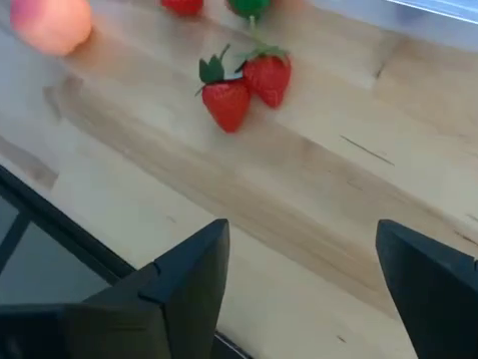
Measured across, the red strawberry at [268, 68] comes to 28 millimetres.
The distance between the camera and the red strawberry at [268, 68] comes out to 206 millimetres.
